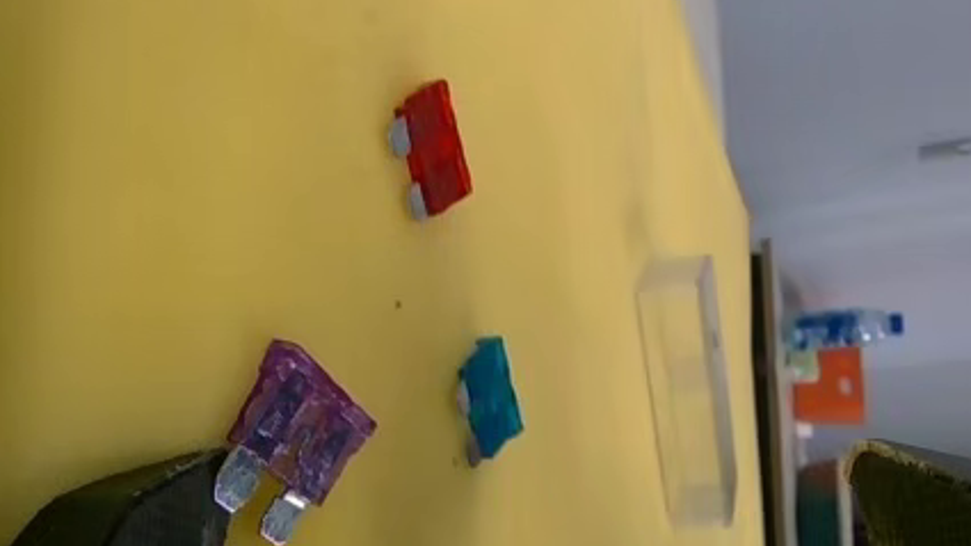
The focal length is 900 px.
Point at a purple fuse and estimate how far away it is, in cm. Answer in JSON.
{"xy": [298, 430], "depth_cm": 10.7}
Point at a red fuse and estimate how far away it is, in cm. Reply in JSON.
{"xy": [423, 129], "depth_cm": 14.5}
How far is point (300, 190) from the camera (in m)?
0.117
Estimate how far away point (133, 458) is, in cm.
8.7
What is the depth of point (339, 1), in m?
0.131
